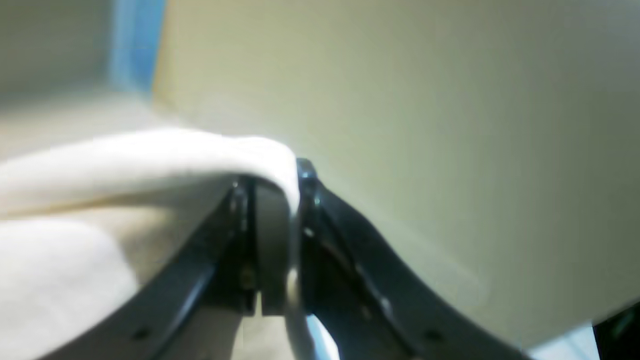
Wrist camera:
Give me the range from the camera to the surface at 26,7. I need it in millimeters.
Roughly 456 mm.

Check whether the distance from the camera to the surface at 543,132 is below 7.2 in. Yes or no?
No.

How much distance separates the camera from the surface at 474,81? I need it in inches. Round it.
Roughly 16 in.

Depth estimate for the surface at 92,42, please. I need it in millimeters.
Roughly 563 mm.

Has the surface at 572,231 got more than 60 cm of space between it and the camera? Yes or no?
No.

